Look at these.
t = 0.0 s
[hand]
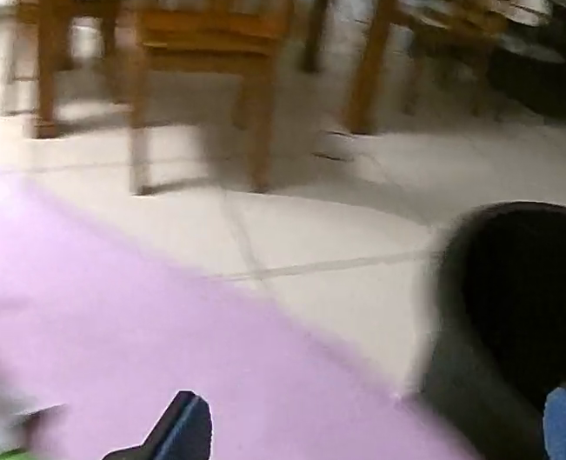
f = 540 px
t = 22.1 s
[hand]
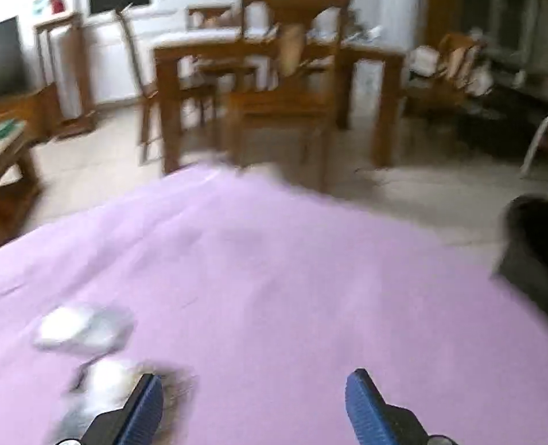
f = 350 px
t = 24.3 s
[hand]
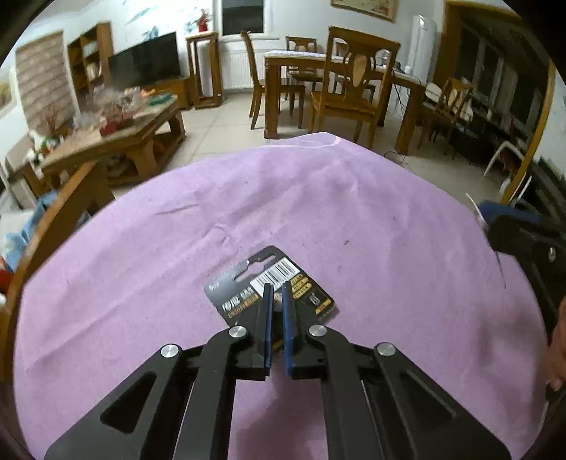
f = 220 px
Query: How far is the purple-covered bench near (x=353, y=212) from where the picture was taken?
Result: 19 centimetres.
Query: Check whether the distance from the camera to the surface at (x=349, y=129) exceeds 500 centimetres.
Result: No.
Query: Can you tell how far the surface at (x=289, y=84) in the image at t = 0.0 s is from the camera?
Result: 263 centimetres.
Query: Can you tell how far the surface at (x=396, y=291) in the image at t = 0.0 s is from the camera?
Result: 148 centimetres.
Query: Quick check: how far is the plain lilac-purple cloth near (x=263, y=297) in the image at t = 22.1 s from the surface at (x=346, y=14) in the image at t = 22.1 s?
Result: 139 centimetres.
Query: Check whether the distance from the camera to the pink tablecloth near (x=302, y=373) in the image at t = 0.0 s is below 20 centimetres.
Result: No.
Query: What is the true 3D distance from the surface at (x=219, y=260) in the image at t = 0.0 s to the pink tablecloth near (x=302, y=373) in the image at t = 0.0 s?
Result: 125 centimetres.
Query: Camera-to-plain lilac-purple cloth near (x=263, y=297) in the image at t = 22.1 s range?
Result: 22 centimetres.
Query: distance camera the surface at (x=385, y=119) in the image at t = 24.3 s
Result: 243 centimetres.
